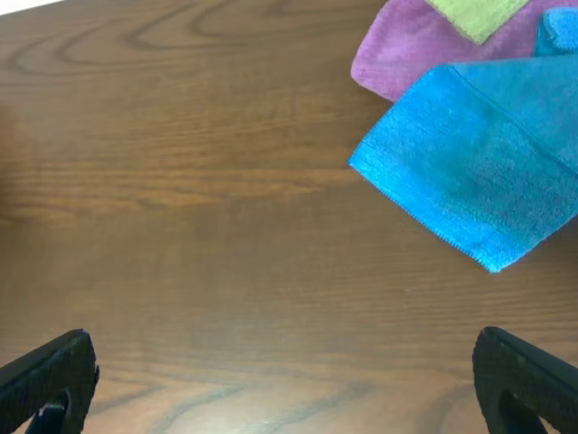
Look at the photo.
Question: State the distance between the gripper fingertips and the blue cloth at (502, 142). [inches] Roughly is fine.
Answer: 13 inches.

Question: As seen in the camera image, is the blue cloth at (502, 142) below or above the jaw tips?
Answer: Above.

